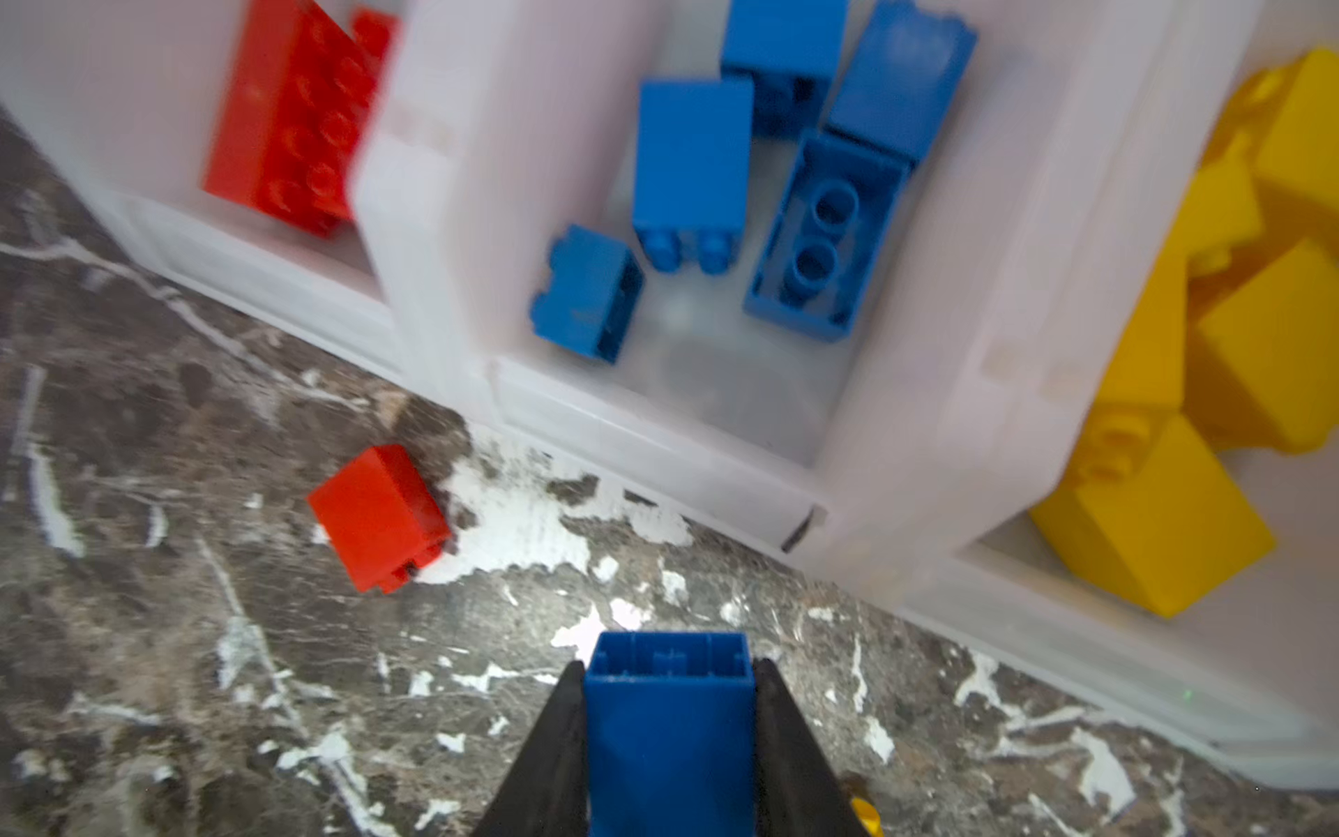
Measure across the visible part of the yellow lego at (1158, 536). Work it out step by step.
True size ~ 3.3 cm
Edge pixels: (1122, 482), (1200, 597)
Size in pixels = sqrt((1200 - 1122)**2 + (597 - 482)**2) = 139 px
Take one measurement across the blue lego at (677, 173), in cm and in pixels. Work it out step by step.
True size ~ 3.1 cm
Edge pixels: (636, 171), (748, 178)
Size in pixels = sqrt((748 - 636)**2 + (178 - 171)**2) = 112 px
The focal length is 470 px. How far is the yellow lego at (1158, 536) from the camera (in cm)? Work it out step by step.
Distance = focal length * true size / size in pixels = 470 * 3.3 / 139 = 11.2 cm
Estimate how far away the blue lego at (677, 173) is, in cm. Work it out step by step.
Distance = focal length * true size / size in pixels = 470 * 3.1 / 112 = 13.0 cm
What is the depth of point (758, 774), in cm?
8.4
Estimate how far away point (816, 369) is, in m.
0.158
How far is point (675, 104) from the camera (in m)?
0.130
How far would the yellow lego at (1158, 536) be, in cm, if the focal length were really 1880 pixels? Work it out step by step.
Distance = focal length * true size / size in pixels = 1880 * 3.3 / 139 = 44.6 cm
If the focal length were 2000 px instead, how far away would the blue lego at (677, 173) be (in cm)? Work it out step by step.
Distance = focal length * true size / size in pixels = 2000 * 3.1 / 112 = 55.4 cm
